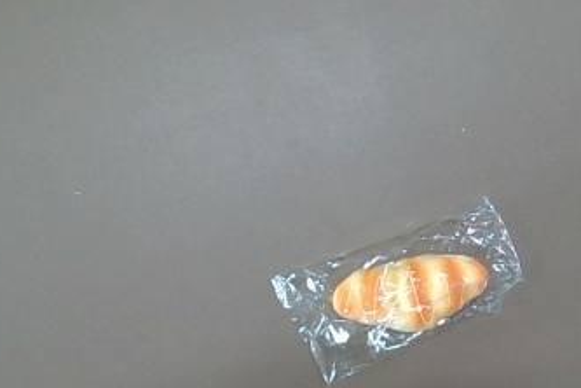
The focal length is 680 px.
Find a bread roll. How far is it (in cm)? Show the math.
Pixel: (405, 291)
Opposite edges: (336, 314), (489, 276)
Apparent span = √((489 - 336)² + (314 - 276)²) = 158 px
True span ≈ 13.9 cm
Depth = focal length × true span / apparent span = 680 × 13.9 / 158 = 59.8 cm
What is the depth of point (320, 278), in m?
0.60
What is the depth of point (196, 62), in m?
0.58
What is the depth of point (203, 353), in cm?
61.1
